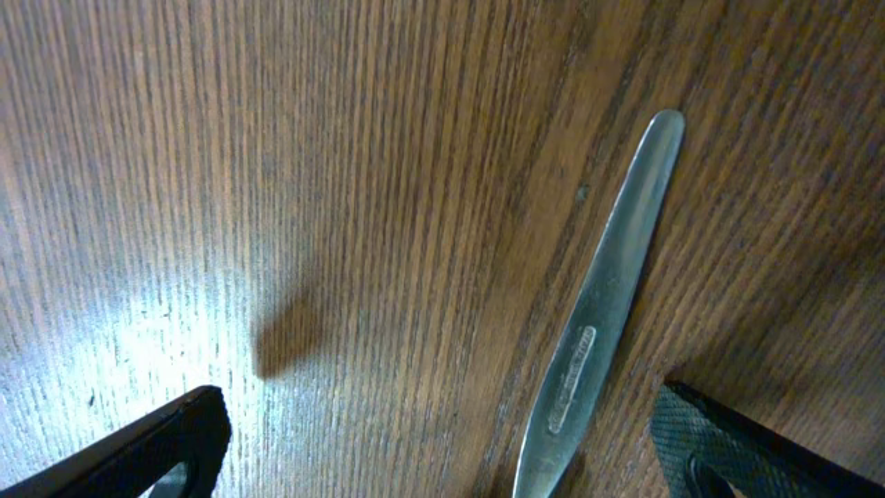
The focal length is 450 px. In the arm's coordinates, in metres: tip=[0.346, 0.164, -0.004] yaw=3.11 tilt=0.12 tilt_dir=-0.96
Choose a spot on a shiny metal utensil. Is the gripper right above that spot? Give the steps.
Shiny metal utensil: pixel (591, 334)
Where the gripper would land: (441, 389)
Gap right in the picture ≈ 0.029 m
Gap up in the picture ≈ 0.021 m
Picture right, in the arm's axes = (cos(yaw), sin(yaw)) = (cos(3.11), sin(3.11)) = (-1.000, 0.032)
Picture up, in the arm's axes = (-sin(yaw), cos(yaw)) = (-0.032, -1.000)
Move = gap right × picture right + gap up × picture up = 0.029 × (-1.000, 0.032) + 0.021 × (-0.032, -1.000) = (-0.030, -0.020) m
New position = tip + move = (0.346, 0.164) + (-0.030, -0.020) = (0.316, 0.144) m
Length of the move = √((-0.030)² + (-0.020)²) = 0.036 m
Lined up (within 0.02 m)? 0.036 ≥ 0.02, so no
